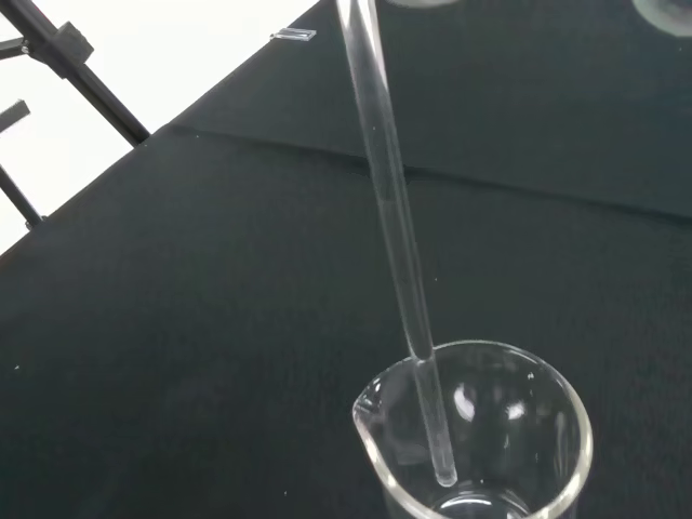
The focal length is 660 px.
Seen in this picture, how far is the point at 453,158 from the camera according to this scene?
1.545 ft

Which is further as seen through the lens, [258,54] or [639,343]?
[258,54]

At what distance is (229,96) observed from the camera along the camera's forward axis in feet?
1.938

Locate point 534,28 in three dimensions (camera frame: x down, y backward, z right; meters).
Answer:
(-0.210, -0.602, 0.168)

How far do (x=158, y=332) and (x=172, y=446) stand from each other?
8.1cm

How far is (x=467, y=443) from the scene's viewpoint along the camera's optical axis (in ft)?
0.799

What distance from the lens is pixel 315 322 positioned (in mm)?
373

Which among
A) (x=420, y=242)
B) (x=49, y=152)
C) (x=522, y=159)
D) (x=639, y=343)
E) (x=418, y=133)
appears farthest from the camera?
(x=49, y=152)

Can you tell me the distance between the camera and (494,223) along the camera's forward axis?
41.4 cm

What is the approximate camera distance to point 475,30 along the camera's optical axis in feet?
2.027

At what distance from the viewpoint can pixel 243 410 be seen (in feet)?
1.100

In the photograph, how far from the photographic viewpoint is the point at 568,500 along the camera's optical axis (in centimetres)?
18.2

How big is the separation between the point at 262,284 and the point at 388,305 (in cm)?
8.1

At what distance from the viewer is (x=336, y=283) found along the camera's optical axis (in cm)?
39.3

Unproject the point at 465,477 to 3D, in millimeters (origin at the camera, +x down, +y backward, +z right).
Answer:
(83, -254, 44)

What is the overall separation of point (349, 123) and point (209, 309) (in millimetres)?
211

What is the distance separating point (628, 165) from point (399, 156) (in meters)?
0.151

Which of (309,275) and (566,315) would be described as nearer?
(566,315)

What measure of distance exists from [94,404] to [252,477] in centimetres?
10.3

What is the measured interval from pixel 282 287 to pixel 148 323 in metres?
0.081

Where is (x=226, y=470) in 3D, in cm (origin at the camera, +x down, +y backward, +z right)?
(9.9, -31.1, -5.7)

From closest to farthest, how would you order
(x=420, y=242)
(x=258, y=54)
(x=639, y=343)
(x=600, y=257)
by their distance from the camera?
(x=639, y=343) → (x=600, y=257) → (x=420, y=242) → (x=258, y=54)
